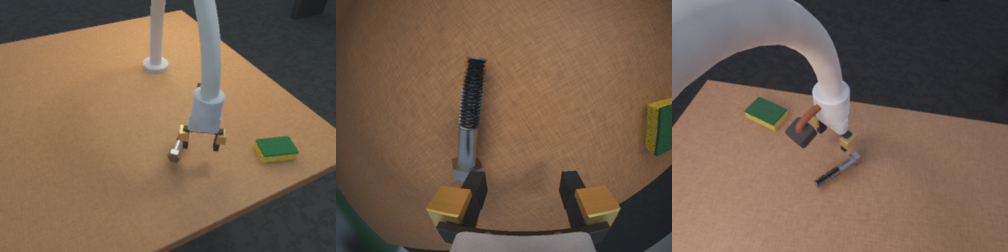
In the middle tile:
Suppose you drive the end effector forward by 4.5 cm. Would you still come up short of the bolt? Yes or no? no
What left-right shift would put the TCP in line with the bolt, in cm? For the bolt: 5 cm to the left.
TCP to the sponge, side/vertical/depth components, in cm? 17 cm to the right, 5 cm up and 1 cm forward to get there.
